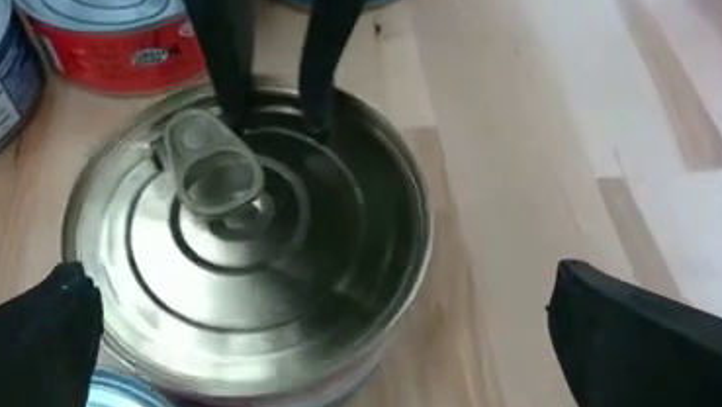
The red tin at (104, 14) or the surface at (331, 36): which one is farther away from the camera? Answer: red tin at (104, 14)
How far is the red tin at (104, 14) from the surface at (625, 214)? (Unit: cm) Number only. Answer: 17.5
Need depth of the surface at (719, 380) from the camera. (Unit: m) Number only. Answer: 0.078
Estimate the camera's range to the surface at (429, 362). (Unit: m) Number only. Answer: 0.174
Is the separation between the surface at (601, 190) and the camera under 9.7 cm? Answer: No.
